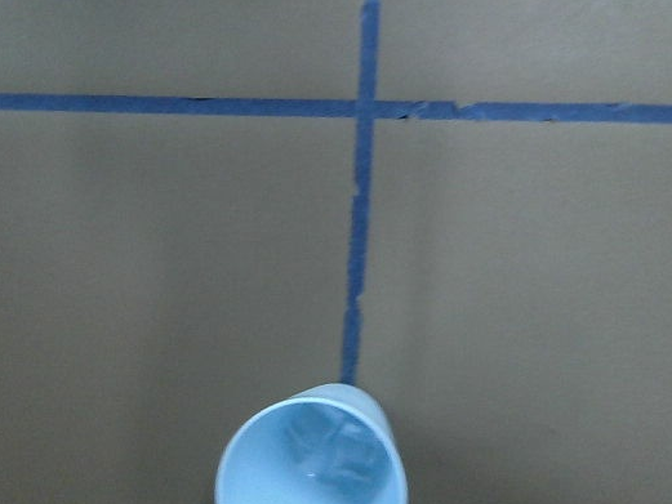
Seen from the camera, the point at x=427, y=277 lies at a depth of 0.320m.
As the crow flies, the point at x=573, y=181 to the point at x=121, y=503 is 0.303m.
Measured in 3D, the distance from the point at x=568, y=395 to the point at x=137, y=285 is 0.241m.
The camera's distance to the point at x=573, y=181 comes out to 0.311m.
